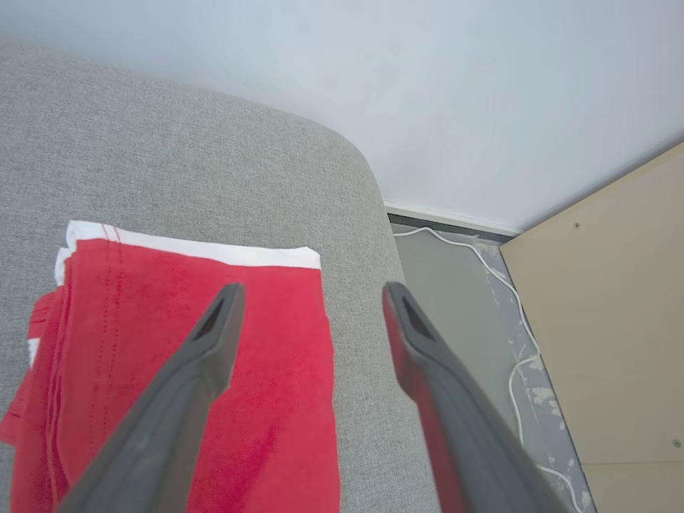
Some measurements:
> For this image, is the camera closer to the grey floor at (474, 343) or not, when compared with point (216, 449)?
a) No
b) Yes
a
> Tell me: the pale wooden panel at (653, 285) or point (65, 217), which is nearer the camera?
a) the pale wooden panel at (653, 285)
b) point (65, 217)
b
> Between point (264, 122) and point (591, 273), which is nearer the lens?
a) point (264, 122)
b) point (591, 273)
a
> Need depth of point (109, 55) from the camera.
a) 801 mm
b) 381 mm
b
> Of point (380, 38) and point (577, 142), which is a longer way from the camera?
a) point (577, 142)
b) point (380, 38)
a
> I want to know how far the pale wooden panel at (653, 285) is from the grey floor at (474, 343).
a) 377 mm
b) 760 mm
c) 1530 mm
a
